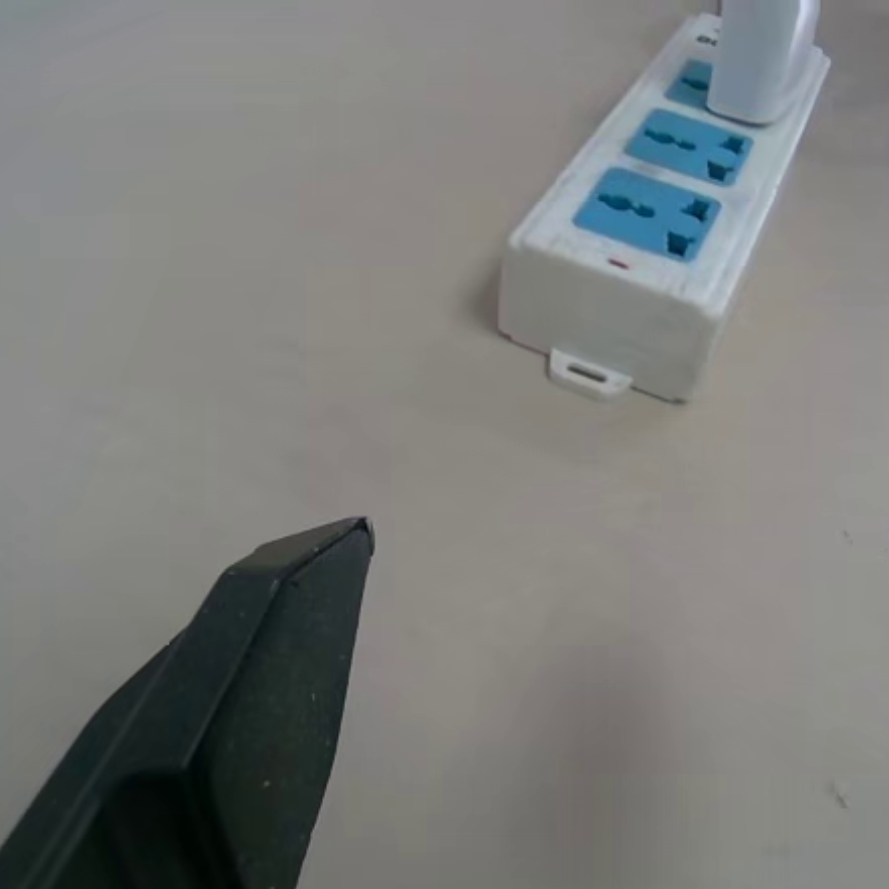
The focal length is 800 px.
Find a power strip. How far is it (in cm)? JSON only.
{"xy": [625, 267], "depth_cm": 19.0}
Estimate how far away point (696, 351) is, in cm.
19.3
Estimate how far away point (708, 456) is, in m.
0.20
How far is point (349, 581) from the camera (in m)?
0.10
